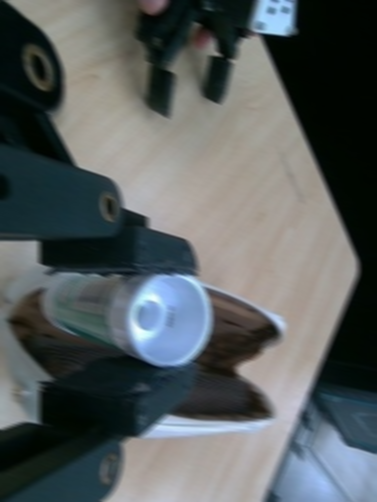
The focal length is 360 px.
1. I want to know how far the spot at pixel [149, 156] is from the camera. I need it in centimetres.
Maybe 34.6cm.
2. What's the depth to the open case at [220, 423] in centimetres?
About 22.2cm.
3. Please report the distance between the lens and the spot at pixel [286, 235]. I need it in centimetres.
The spot at pixel [286, 235] sits about 48.9cm away.
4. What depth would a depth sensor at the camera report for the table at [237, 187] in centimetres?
Roughly 42.8cm from the viewpoint.
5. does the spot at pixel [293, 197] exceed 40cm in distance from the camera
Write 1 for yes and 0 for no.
1
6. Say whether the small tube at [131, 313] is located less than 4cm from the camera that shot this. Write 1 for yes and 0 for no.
0
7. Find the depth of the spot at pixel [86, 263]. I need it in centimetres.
The depth is 7.6cm.
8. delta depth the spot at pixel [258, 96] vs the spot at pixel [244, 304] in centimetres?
Depth difference is 21.0cm.
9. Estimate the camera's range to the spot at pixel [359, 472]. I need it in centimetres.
The depth is 198.0cm.
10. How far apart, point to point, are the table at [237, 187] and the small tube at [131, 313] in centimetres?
It comes to 35.9cm.
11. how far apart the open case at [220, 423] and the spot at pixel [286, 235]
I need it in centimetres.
Somewhere around 31.8cm.
